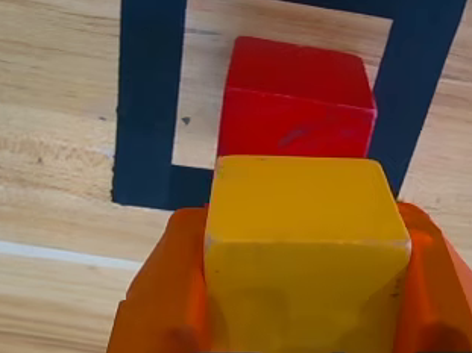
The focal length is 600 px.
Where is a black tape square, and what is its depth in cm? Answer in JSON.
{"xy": [152, 43], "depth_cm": 18.6}
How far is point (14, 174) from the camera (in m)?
0.214
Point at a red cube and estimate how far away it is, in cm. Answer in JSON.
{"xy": [295, 102], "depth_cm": 15.1}
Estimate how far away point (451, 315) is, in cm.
10.4
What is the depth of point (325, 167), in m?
0.137
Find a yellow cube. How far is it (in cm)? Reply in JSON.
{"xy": [305, 221], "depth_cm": 12.0}
